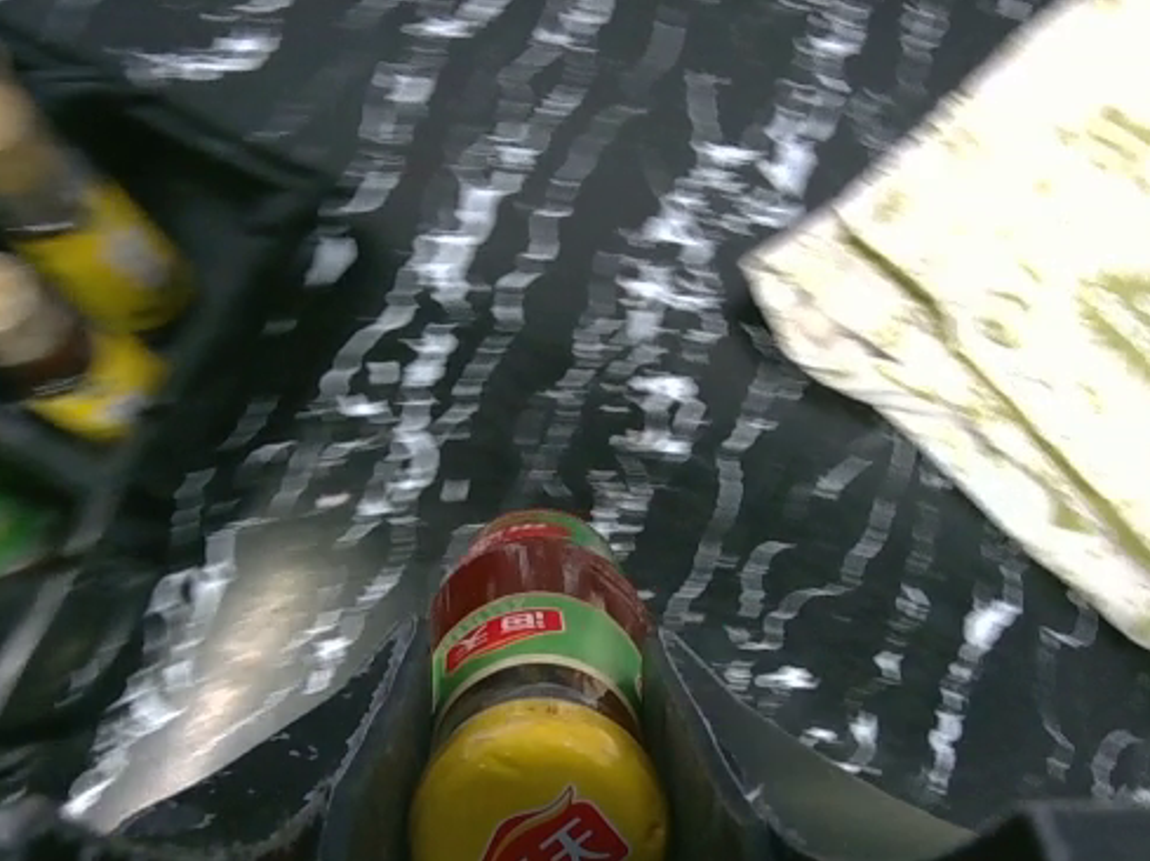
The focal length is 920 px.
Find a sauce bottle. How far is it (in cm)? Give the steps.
Position in the image: (539, 810)
Opposite edges: (422, 779), (654, 779)
Apparent size = 654 − 422 = 232 px
Physical size ≈ 2.7 cm
Distance = focal length × physical size / apparent size = 920 × 2.7 / 232 = 10.7 cm
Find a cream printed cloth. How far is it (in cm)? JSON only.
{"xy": [1052, 288], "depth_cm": 43.7}
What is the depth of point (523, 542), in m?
0.170
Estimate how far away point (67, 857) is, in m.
0.038
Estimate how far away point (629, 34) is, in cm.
48.1
